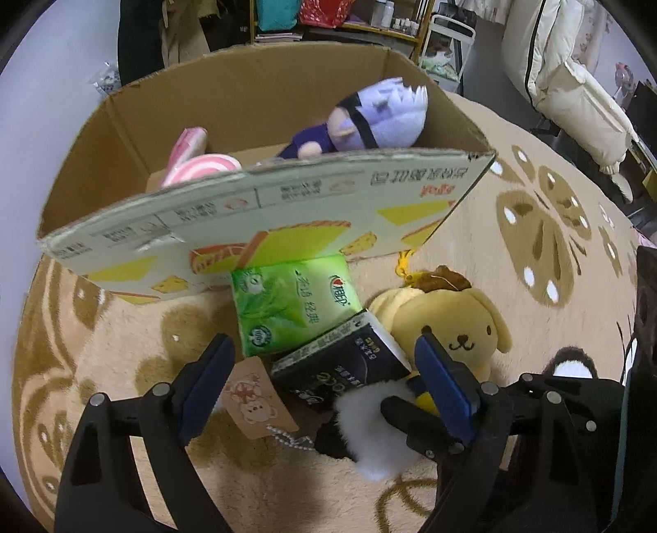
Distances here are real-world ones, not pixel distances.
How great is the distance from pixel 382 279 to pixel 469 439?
143 millimetres

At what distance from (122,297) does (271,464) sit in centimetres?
15.2

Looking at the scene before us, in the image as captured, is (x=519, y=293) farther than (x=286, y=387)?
Yes

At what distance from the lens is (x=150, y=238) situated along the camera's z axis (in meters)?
0.093

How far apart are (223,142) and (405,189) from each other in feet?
0.605

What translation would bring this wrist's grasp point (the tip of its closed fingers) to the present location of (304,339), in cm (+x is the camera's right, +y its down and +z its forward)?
(-1.1, 0.5, 0.5)

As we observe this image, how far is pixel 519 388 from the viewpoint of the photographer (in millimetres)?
93

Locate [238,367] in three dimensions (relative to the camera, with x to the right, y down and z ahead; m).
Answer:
(-0.048, 0.055, 0.128)

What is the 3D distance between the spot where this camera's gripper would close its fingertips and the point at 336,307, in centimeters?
2.1

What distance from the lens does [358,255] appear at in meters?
0.181

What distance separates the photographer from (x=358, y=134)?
12.6 centimetres

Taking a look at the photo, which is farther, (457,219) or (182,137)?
(457,219)

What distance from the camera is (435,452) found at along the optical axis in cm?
7.8

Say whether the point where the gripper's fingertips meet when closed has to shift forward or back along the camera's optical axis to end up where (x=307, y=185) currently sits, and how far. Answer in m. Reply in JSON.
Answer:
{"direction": "back", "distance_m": 0.037}

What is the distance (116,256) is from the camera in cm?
9.4

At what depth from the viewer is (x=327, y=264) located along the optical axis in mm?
160

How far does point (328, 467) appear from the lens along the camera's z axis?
0.128 meters

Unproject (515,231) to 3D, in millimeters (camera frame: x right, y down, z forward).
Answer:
(217, -41, 227)

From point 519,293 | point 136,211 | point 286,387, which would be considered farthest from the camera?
point 519,293

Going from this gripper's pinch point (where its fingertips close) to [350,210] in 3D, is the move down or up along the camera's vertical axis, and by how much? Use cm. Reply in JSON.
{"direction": "up", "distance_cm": 6.3}

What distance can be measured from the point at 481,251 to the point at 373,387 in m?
0.170

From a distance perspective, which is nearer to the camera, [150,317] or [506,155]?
[150,317]

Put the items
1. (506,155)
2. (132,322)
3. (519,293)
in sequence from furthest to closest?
(506,155), (519,293), (132,322)

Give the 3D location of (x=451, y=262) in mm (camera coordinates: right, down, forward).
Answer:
(109, -5, 201)

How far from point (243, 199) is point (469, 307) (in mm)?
147

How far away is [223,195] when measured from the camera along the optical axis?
0.277 ft

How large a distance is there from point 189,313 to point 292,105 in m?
0.193
